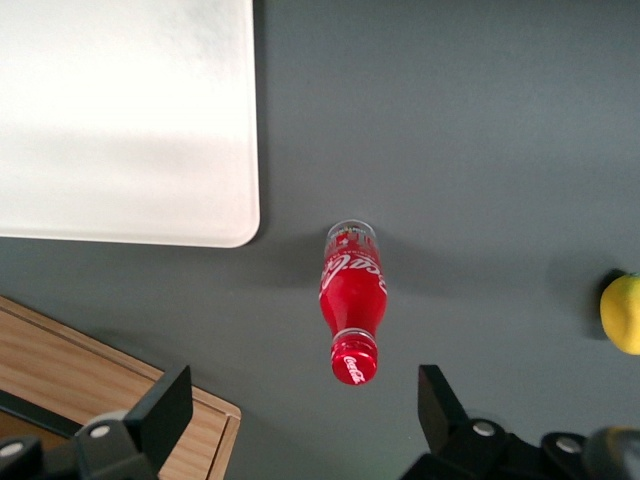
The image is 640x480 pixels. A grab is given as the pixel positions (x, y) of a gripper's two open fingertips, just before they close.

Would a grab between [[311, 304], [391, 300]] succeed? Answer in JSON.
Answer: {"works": false, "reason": "slips"}

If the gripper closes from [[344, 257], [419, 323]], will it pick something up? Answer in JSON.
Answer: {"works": false, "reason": "misses"}

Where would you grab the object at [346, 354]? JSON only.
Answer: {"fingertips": [[314, 330], [392, 326]]}

